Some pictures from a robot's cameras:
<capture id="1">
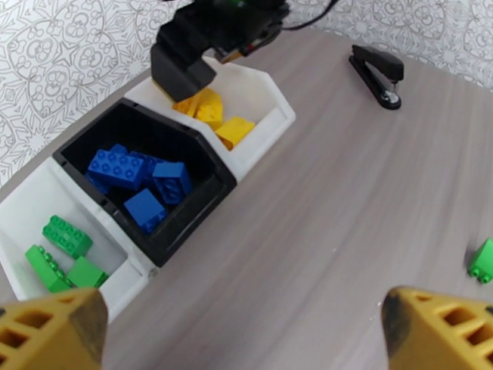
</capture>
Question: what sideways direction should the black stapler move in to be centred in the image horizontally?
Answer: left

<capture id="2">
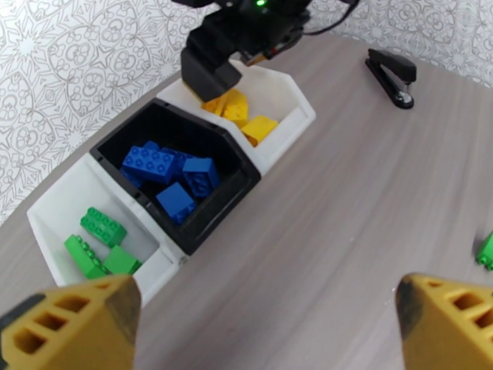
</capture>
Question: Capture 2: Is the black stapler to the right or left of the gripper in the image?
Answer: right

